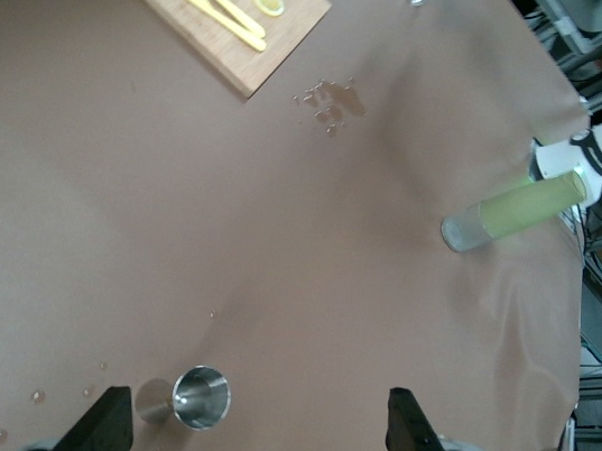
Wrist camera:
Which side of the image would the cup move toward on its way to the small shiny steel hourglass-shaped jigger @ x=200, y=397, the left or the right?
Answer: left
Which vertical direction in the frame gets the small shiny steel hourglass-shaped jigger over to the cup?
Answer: up
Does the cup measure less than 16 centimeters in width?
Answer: yes
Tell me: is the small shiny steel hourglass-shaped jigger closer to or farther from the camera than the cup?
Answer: closer
